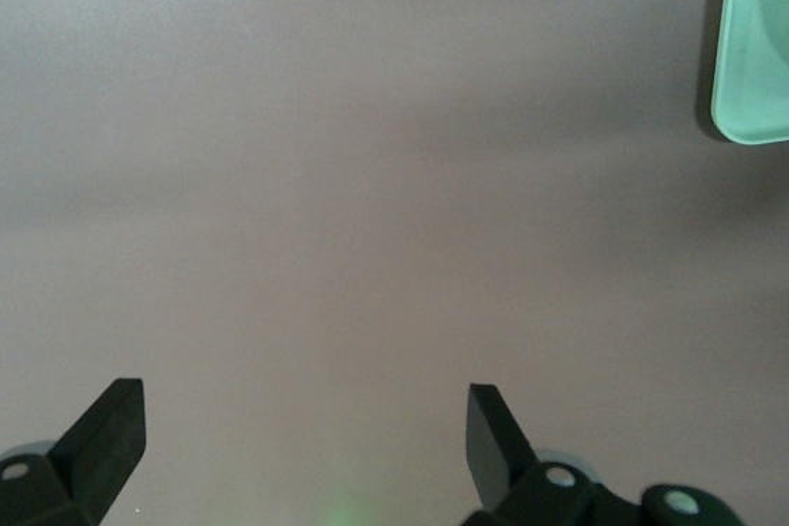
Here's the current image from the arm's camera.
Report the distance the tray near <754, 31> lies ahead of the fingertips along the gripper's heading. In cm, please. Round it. 24
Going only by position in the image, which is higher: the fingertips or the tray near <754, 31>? the tray near <754, 31>
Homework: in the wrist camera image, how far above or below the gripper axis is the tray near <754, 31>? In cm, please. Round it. up 17
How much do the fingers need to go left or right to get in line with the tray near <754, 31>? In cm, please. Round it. right 30
